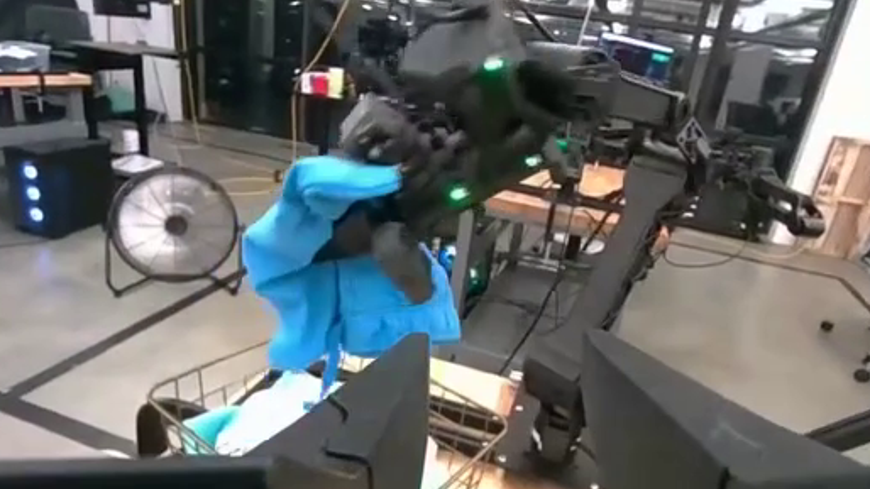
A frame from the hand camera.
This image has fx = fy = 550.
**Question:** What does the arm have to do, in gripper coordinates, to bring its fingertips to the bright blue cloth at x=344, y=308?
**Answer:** Left by 101mm / down by 121mm / forward by 285mm

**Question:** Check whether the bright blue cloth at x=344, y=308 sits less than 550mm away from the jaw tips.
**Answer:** Yes

